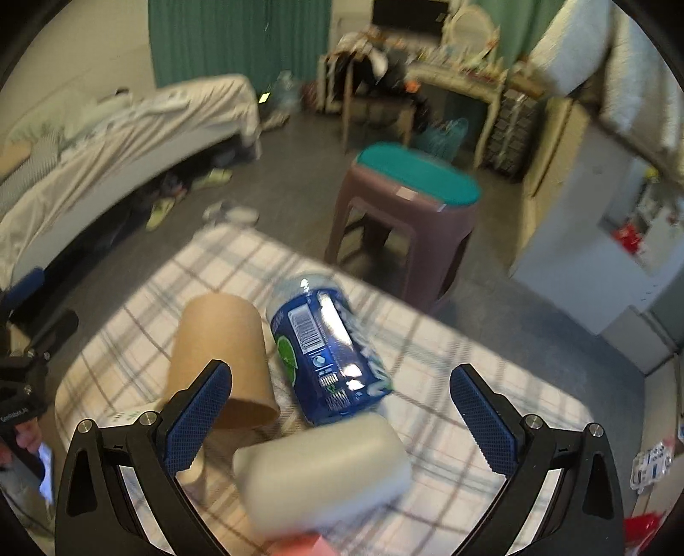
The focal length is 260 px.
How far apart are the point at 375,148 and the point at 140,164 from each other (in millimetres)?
1118

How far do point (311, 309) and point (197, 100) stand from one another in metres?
1.44

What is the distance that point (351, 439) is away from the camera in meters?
0.14

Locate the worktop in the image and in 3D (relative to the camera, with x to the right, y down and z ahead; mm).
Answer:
(426, 378), at (77, 83, 223)

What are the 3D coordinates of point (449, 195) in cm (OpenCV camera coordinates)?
(23.1, -19.6, 50.8)

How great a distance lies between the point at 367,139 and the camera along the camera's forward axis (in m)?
1.85

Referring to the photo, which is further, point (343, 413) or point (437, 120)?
point (437, 120)

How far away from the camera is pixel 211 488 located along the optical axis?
0.15 meters

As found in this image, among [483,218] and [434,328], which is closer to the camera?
[434,328]

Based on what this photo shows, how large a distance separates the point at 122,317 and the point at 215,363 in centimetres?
26.0

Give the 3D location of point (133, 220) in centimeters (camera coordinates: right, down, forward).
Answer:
(-122.0, -39.4, 115.0)

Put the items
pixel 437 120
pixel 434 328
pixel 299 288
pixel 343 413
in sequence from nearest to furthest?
pixel 343 413, pixel 299 288, pixel 434 328, pixel 437 120

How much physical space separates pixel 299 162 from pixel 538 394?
167.7 cm

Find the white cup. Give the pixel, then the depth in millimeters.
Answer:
[321, 475], 119 millimeters

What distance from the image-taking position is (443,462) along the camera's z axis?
0.17m

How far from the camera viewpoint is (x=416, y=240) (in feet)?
1.81

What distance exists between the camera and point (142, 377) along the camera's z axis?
0.657 feet

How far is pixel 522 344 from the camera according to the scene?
799 millimetres

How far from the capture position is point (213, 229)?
0.34 m
